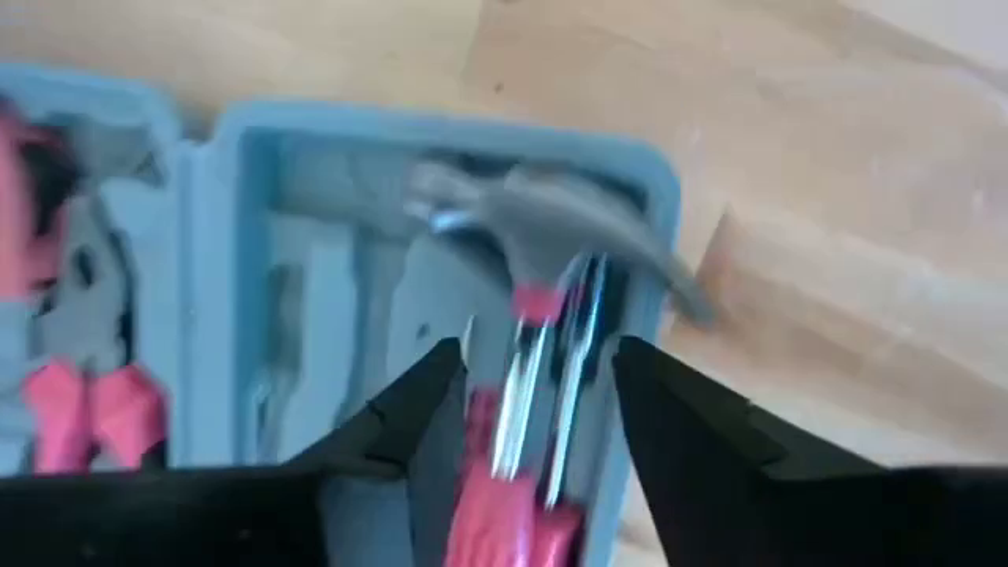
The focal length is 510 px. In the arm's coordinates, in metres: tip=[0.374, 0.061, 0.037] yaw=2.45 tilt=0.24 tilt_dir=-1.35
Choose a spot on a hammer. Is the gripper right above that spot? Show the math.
Hammer: at (528, 340)
Spot straight below the gripper: (560, 331)
Error right in the picture ≈ -0.009 m
Error up in the picture ≈ -0.003 m
Picture right, in the arm's axes = (cos(yaw), sin(yaw)) = (cos(2.45), sin(2.45)) = (-0.770, 0.638)
Picture up, in the arm's axes = (-sin(yaw), cos(yaw)) = (-0.638, -0.770)
Move = error right * picture right + error up * picture up = -0.009 * (-0.770, 0.638) + (-0.003) * (-0.638, -0.770) = (0.009, -0.003) m
Target = tip + move = (0.374, 0.061) + (0.009, -0.003) = (0.383, 0.058) m
Distance to move = sqrt(0.009^2 + (-0.003)^2) = 0.009 m
Lined up (within 0.02 m)? 0.009 < 0.02, so yes
